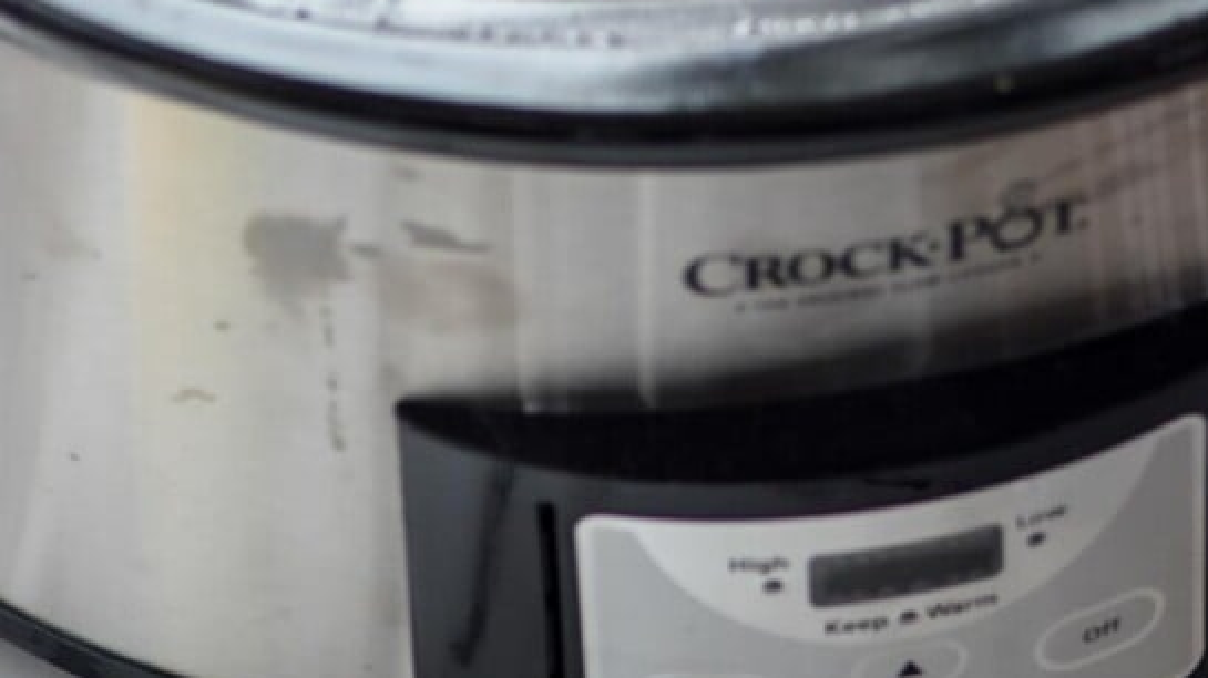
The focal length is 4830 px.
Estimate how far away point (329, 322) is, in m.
0.769
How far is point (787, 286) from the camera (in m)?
0.753
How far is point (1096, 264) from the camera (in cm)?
76.4
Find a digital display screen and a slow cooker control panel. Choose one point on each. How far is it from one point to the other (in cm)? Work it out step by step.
Digital display screen: pixel (907, 568), depth ~ 78.1 cm
Slow cooker control panel: pixel (869, 563), depth ~ 77.8 cm
Difference across the image ~ 0.6 cm
Depth difference = 78.1 - 77.8 = 0.3 cm
Total distance = sqrt(difference across the image**2 + depth difference**2) = sqrt(0.6**2 + 0.3**2) = 0.7 cm
